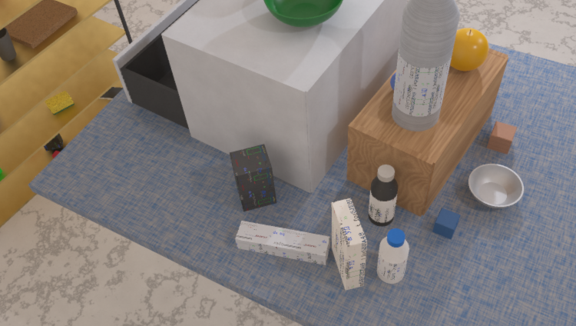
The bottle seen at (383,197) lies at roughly 1.06 meters from the camera.
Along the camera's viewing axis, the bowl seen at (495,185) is 1.18 meters out.
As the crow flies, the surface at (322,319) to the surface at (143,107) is 0.67 meters.
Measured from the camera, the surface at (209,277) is 1.11 meters away.
